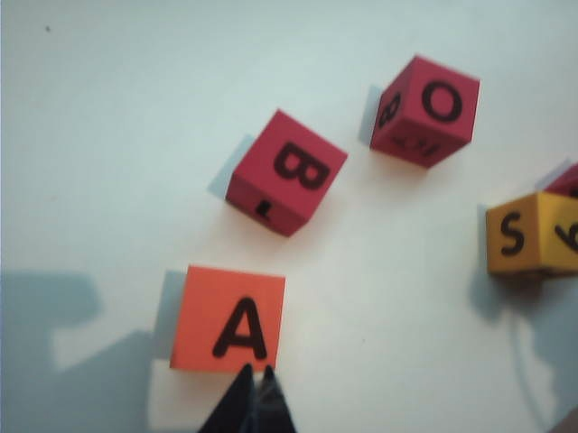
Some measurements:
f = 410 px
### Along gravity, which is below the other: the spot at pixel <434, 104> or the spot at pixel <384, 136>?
the spot at pixel <384, 136>

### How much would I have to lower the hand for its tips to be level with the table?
16.4 centimeters

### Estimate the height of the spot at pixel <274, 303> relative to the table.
5.1 centimeters

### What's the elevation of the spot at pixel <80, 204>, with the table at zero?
0.0 centimeters

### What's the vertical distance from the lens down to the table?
26.5 centimeters

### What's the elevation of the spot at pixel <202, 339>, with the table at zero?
5.2 centimeters

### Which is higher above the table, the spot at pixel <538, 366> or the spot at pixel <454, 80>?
the spot at pixel <454, 80>

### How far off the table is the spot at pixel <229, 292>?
5.2 centimeters

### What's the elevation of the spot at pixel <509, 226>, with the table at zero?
2.6 centimeters

